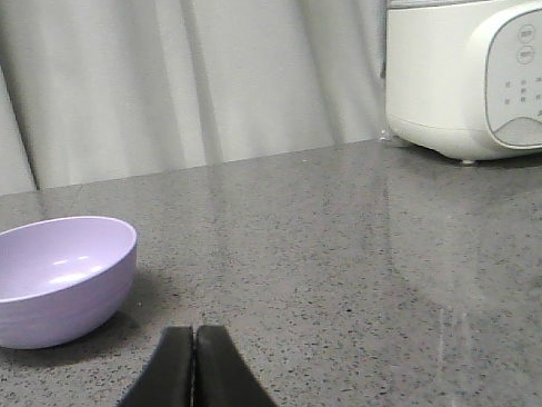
does the gripper need to shift left to line up with the lavender bowl
Return JSON.
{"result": true}
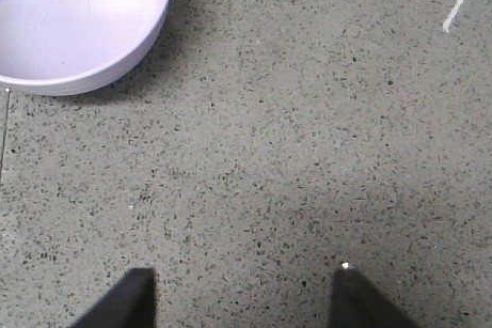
does the gripper need to shift left to line up with the bowl
Return JSON.
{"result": true}
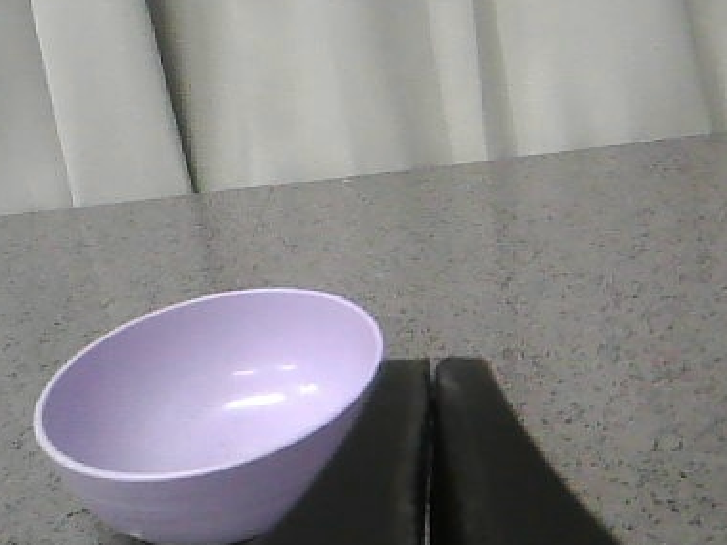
does the gripper need to shift left to line up with the bowl
Return JSON.
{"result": true}
